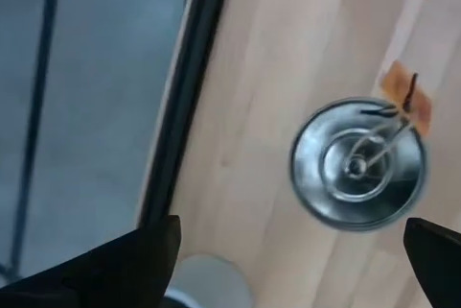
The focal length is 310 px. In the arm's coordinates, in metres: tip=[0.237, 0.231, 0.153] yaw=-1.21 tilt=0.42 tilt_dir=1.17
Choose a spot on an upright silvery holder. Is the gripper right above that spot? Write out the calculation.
Upright silvery holder: at (357, 164)
Going straight down, the gripper lands at: (319, 201)
Gap right in the image ≈ 0.021 m
Gap up in the image ≈ 0.021 m
Image right, in the arm's axes = (cos(yaw), sin(yaw)) = (cos(-1.21), sin(-1.21)) = (0.353, -0.936)
Image up, in the arm's axes = (-sin(yaw), cos(yaw)) = (0.936, 0.353)
Move = gap right * image right + gap up * image up = 0.021 * (0.353, -0.936) + 0.021 * (0.936, 0.353) = (0.027, -0.012) m
Target = tip + move = (0.237, 0.231) + (0.027, -0.012) = (0.264, 0.219) m
Distance to move = sqrt(0.027^2 + (-0.012)^2) = 0.030 m
Lined up (within 0.02 m)? 0.030 >= 0.02, so no
